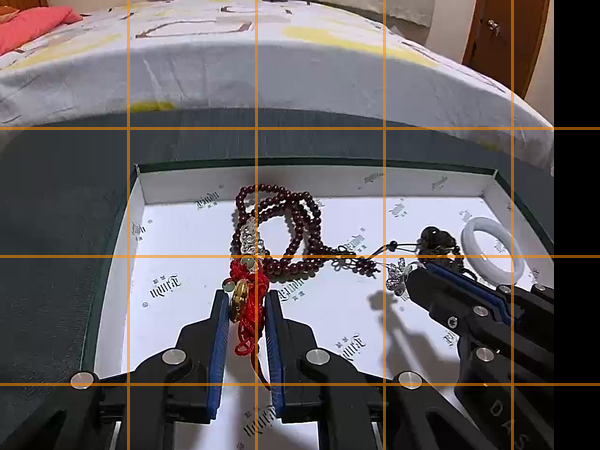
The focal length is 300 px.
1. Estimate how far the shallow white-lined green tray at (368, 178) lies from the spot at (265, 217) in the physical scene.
Somewhere around 89 millimetres.
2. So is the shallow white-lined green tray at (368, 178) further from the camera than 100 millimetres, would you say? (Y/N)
Y
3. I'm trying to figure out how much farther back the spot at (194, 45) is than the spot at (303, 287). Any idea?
About 177 millimetres further away.
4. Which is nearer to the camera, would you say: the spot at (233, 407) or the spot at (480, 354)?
Pretty sure it's the spot at (480, 354).
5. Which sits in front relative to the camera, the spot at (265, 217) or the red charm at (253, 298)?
I'd say the red charm at (253, 298).
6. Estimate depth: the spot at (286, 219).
It's roughly 206 millimetres from the lens.
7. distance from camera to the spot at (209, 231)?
Somewhere near 194 millimetres.
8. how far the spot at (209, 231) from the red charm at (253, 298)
Approximately 84 millimetres.
